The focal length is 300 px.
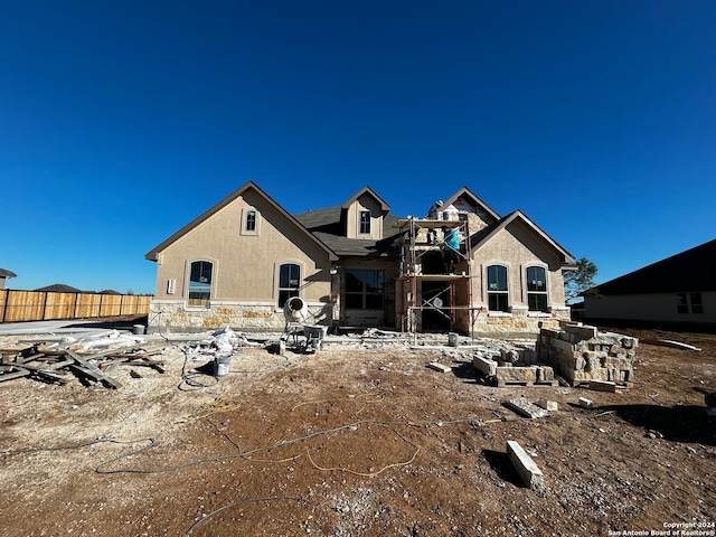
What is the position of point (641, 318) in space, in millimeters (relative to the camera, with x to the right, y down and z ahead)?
(25082, 4403, 26406)

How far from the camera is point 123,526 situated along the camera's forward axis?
9.38 feet

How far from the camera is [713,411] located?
5.35 metres

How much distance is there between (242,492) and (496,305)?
14.0m

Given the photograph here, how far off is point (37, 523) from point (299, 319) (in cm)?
975

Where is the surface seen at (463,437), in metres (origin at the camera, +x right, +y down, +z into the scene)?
(1.64, 2.63, 4.64)

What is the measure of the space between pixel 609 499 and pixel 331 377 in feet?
18.5

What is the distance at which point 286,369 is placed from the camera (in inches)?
332

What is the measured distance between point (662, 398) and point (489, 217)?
11926mm

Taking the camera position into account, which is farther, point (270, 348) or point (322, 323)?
point (322, 323)

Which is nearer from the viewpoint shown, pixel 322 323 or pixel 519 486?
pixel 519 486

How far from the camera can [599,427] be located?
16.6 ft

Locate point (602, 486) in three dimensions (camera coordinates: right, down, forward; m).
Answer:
(2.89, 2.57, 3.53)

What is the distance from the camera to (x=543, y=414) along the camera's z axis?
5473 mm

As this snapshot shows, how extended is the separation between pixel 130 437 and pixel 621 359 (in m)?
10.5

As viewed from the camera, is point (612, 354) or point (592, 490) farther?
point (612, 354)

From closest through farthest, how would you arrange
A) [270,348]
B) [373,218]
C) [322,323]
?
[270,348]
[322,323]
[373,218]

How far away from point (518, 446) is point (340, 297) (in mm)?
12134

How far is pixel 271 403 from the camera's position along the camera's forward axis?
605 centimetres

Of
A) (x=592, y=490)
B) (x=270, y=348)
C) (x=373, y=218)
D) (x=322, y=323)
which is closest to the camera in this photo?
(x=592, y=490)

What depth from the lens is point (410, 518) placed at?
2.99 m

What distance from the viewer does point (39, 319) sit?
2059 centimetres

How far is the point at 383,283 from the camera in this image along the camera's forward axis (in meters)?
16.4
